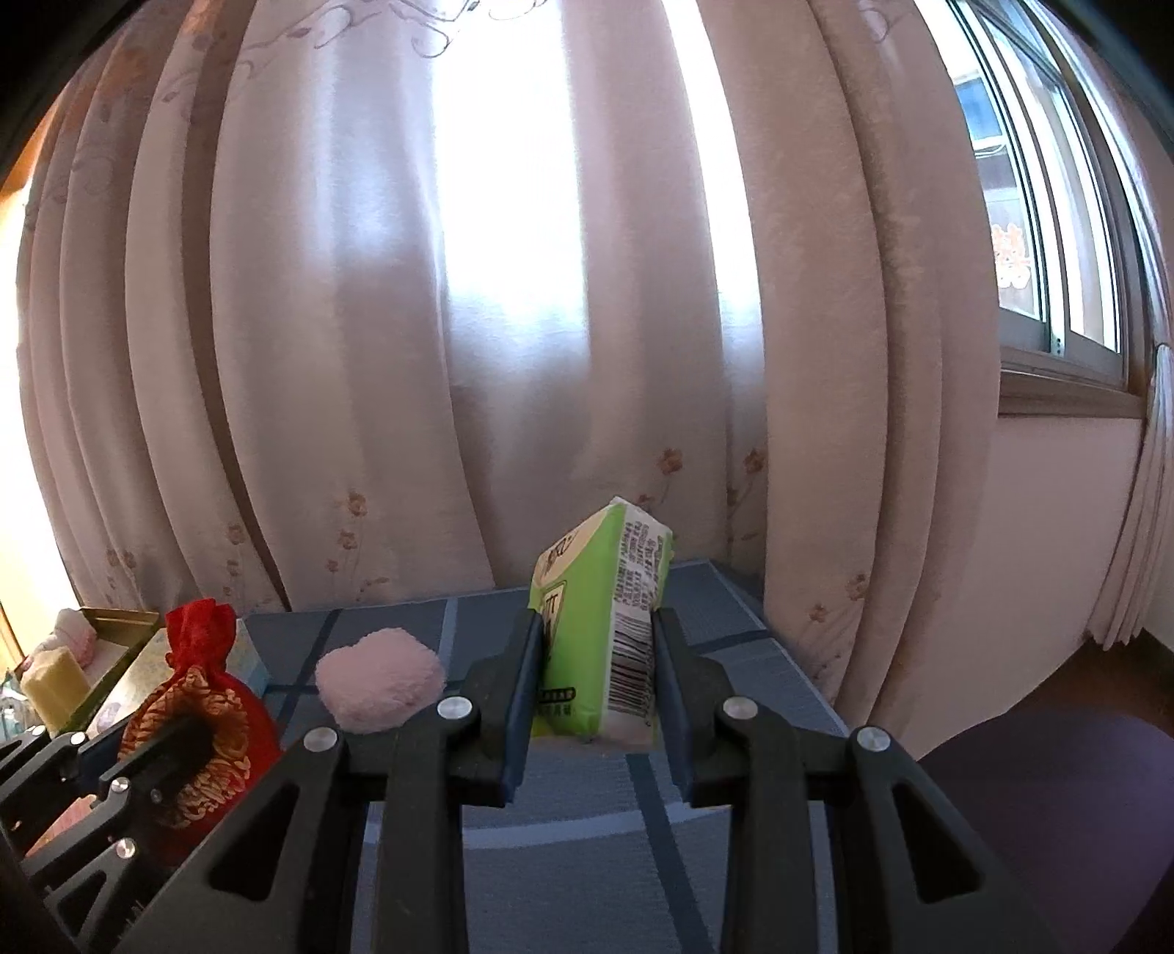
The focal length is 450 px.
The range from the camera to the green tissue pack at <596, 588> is 11cm.
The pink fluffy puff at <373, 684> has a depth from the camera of 20cm.
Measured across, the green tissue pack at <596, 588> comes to 3cm.
